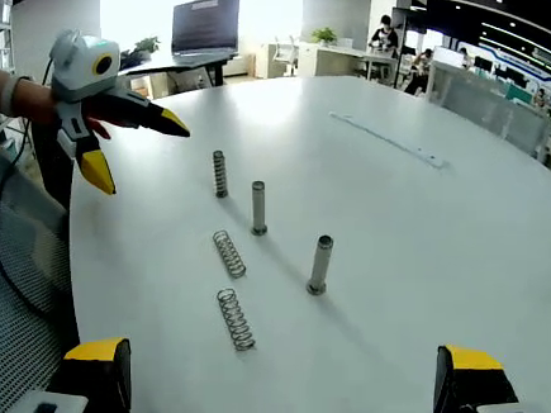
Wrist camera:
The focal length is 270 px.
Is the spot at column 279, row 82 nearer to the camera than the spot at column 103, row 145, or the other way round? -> the spot at column 103, row 145
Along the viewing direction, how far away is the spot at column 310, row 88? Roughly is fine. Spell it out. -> eighty-six centimetres
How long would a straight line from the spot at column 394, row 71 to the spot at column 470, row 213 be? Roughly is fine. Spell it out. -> three hundred eighty-seven centimetres
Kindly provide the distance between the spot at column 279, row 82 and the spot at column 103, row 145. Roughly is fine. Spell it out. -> sixty-six centimetres
